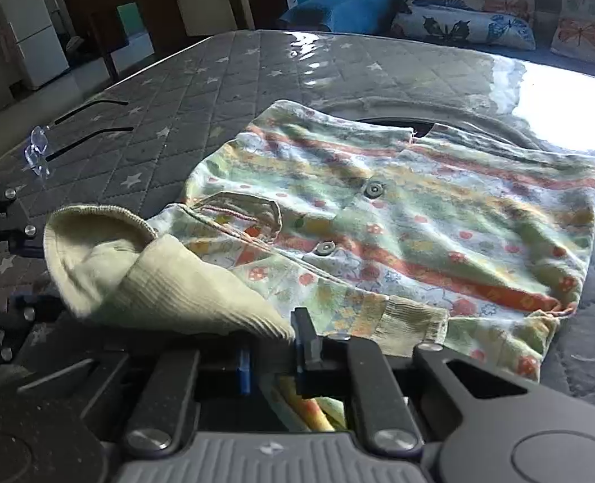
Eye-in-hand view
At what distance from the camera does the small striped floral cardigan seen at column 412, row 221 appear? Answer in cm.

29 cm.

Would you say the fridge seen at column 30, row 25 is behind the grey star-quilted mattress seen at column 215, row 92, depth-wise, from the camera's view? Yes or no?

Yes.

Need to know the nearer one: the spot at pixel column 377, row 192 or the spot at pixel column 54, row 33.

The spot at pixel column 377, row 192.

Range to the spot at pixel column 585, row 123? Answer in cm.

34 cm.

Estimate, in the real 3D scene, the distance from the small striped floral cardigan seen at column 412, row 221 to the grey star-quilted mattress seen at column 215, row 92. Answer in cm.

37 cm.

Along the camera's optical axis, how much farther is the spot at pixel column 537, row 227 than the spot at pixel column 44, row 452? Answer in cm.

20 cm.

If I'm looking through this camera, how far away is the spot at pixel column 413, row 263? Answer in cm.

26 cm.

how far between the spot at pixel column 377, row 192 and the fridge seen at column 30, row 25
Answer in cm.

453 cm.

